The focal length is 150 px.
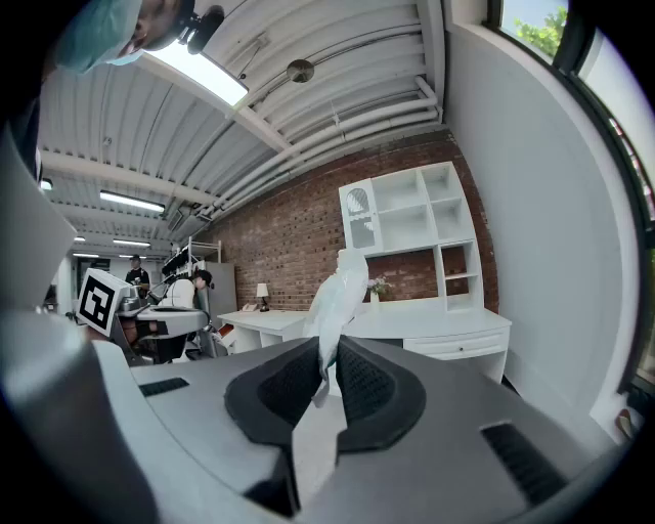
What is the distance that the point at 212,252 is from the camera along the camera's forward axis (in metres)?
2.89

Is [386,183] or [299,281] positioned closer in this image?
[386,183]

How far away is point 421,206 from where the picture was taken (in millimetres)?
1092

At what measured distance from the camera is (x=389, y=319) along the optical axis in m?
1.07

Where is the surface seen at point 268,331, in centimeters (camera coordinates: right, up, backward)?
(-55.0, -63.0, -127.8)

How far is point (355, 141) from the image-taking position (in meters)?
1.48

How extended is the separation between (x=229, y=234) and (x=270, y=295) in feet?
5.28

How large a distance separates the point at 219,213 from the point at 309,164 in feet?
6.61

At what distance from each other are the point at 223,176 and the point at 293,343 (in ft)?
10.39

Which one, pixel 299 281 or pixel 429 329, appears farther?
pixel 299 281

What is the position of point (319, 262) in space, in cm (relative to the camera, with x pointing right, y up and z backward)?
(-11.2, -1.2, -178.8)

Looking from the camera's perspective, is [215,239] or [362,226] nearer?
[362,226]

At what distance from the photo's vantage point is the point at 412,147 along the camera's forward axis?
1.37 metres

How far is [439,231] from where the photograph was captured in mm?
1197

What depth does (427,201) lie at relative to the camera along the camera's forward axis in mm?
1049

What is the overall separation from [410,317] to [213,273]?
2.67m

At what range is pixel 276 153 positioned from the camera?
76.75 inches

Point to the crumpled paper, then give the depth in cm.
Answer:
[337, 307], 10.7 cm
